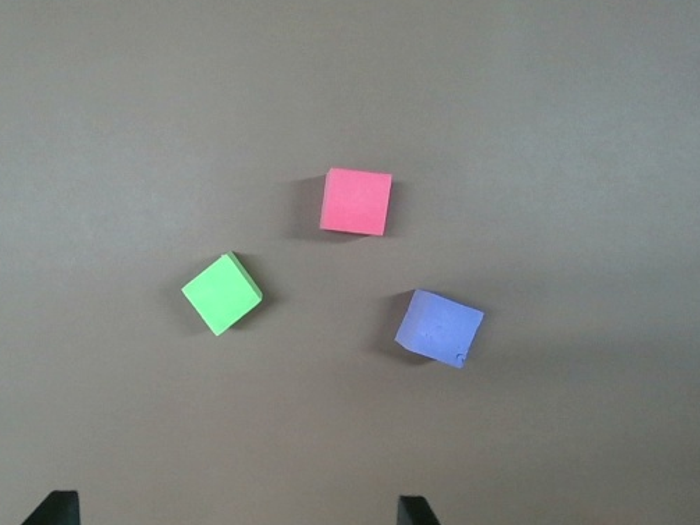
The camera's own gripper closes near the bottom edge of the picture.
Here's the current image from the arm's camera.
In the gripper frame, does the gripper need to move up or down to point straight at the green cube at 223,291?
It's up.

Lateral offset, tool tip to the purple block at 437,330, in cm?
Just about 17.6 cm to the right.

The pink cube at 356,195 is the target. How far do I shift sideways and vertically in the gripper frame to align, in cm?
Move the gripper 9.2 cm to the right and 15.1 cm up.

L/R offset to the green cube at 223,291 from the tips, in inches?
I'd say 1.6 in to the left.

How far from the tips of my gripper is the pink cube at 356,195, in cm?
The gap is 41.9 cm.

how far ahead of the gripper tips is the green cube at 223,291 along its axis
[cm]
38.8 cm.

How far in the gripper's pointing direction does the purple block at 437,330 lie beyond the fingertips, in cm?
Roughly 38.4 cm.

